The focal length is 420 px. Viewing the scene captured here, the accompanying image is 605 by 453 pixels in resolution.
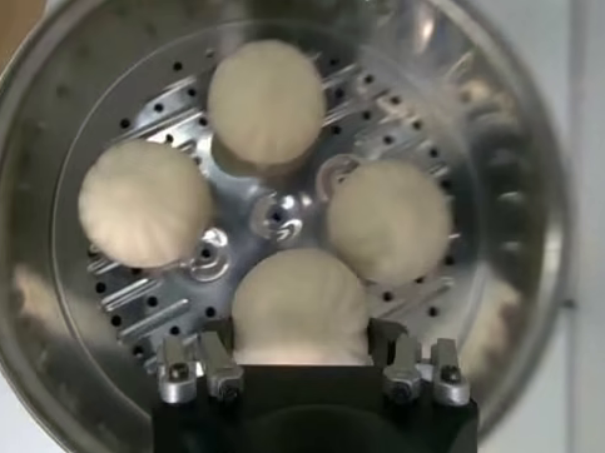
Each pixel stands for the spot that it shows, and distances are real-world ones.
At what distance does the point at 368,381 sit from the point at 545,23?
542mm

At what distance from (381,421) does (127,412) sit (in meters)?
0.16

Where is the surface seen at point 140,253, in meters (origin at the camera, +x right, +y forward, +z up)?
(-0.092, 0.230, -0.015)

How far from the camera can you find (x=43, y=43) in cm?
20.2

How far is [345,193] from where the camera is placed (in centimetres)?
25.7

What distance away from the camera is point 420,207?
244mm

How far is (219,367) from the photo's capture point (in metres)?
0.15

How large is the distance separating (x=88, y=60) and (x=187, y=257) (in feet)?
0.42

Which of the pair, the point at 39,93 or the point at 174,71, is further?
the point at 174,71

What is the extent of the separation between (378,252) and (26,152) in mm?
203

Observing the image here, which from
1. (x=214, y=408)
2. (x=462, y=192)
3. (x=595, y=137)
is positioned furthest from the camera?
(x=595, y=137)

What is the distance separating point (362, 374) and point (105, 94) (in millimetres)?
234

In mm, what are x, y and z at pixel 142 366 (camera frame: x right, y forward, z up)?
(-97, 243, -84)

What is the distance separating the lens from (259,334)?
0.714 feet

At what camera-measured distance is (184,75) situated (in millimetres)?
280

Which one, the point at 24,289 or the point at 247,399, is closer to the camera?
the point at 247,399

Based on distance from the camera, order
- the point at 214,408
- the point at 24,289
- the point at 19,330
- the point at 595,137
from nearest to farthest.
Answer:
the point at 214,408 → the point at 19,330 → the point at 24,289 → the point at 595,137

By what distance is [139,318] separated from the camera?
0.818 feet

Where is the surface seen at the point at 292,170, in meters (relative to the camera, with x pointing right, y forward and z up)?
(-0.007, 0.280, 0.037)

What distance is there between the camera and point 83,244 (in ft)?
0.82

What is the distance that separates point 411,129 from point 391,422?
0.20 m

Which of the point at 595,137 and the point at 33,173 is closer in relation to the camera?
the point at 33,173

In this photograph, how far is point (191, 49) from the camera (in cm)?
28.0
